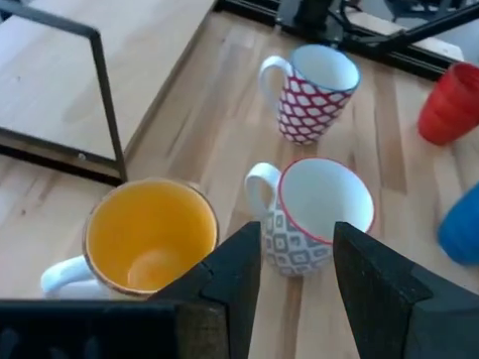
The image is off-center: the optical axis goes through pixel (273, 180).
**Question:** Suppose the fingertips of the gripper sit at the origin. Along the camera axes, x right, y down, z forward, where is the handle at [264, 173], in inches?
**Answer:** [-0.7, -1.0, 6.6]

